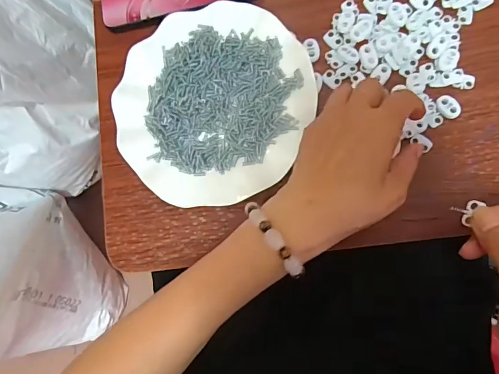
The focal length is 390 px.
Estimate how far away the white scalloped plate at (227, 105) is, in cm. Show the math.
Edges: (218, 1), (218, 207)
Physical size ≈ 19.0 cm
Apparent size = 207 - 1 = 206 px
Depth = focal length * physical size / apparent size = 390 * 19.0 / 206 = 36.0 cm
